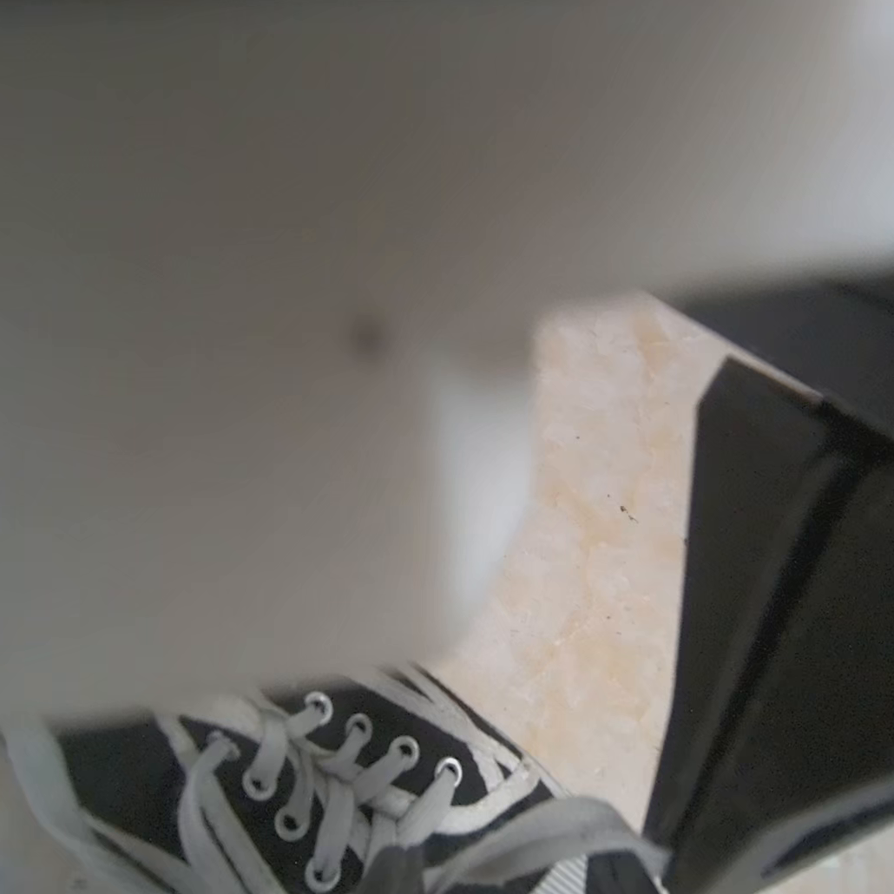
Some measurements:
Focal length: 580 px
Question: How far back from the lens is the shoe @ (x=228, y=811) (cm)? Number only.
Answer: 13.5

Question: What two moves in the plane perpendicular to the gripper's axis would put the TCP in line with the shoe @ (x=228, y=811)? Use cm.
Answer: left 6.1, down 2.7

